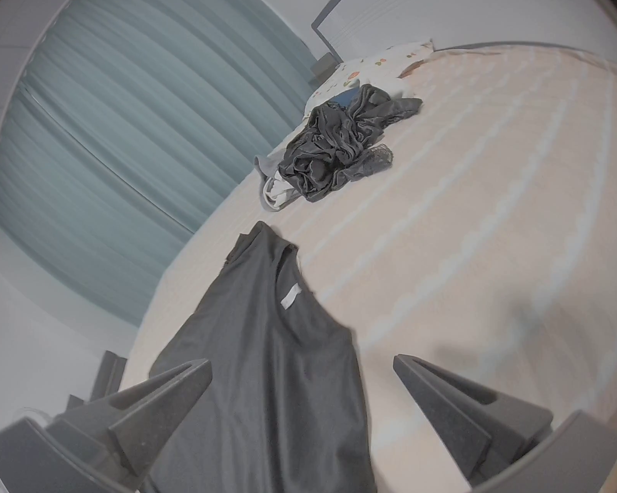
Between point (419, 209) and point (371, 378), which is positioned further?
point (419, 209)

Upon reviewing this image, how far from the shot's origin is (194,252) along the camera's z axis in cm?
93.8

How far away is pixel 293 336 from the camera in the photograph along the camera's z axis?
214 mm

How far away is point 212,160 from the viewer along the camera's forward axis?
4.547ft

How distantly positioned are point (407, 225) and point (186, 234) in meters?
1.84

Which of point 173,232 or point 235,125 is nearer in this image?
point 235,125

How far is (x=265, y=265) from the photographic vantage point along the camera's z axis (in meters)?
0.33

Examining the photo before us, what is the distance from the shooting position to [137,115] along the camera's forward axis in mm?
1028

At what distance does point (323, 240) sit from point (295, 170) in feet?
0.54

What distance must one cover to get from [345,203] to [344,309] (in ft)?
0.58

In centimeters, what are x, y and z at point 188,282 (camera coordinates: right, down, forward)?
(-45.9, 13.4, 67.7)

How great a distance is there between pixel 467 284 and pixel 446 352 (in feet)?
0.18

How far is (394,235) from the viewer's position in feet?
0.70

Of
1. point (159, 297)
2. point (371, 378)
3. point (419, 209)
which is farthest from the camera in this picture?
point (159, 297)

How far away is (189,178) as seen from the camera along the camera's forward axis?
139.1 cm

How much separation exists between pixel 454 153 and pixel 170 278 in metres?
1.38

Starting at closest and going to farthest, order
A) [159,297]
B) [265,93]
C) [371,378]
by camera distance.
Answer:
[371,378]
[159,297]
[265,93]

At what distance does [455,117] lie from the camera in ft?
0.85

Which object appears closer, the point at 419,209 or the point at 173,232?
the point at 419,209

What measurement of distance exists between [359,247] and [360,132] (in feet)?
0.93

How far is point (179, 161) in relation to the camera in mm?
1312

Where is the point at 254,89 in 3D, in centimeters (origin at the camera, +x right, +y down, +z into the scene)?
(-37.5, -116.4, 122.9)

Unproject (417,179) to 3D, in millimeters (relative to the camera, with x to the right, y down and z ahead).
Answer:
(144, -90, 241)
